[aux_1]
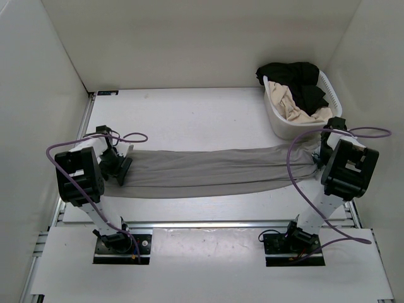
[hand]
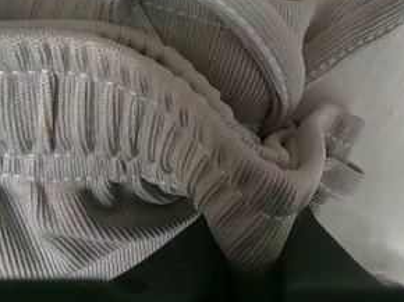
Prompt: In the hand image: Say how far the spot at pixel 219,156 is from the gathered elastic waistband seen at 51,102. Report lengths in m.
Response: About 0.033 m, straight-line.

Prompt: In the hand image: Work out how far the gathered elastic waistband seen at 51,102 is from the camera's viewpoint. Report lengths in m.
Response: Estimated at 0.107 m.

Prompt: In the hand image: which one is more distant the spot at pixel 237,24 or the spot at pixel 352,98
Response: The spot at pixel 352,98.

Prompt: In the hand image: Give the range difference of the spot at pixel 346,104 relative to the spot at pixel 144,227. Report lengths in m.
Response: Just about 0.021 m.

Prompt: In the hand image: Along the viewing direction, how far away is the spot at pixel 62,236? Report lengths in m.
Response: It's roughly 0.119 m from the lens.

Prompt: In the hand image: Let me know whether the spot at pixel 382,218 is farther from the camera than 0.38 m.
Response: No.

